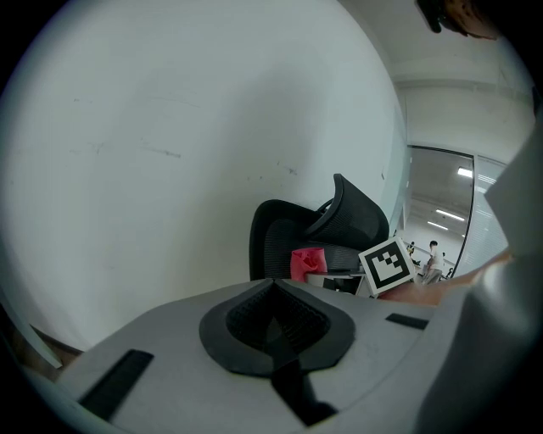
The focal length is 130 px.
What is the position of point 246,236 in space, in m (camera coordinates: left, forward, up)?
(0.061, 0.296, -0.047)

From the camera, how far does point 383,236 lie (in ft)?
1.14

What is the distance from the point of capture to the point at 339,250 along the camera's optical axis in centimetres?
36.1

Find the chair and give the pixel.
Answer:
(313, 236)

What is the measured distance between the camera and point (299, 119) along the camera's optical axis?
295 millimetres

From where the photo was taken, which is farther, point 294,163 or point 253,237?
point 294,163

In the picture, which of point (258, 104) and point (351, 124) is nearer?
point (258, 104)

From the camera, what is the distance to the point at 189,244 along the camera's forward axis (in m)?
0.23

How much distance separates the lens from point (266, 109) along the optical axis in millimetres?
247

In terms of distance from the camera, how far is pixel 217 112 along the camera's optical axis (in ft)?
0.66

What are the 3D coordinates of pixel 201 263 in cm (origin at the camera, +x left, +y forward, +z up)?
(15.7, 25.3, -10.4)

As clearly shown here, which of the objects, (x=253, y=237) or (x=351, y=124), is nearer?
(x=253, y=237)

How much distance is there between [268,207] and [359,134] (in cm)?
57.1

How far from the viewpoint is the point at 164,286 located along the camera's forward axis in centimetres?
21.5

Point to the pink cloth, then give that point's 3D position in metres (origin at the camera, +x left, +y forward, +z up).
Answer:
[306,261], at (-0.069, 0.246, -0.092)

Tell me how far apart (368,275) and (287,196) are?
0.830 ft

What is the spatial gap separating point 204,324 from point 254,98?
0.36m

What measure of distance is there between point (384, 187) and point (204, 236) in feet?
3.77

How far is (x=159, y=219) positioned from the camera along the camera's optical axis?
19.5 cm
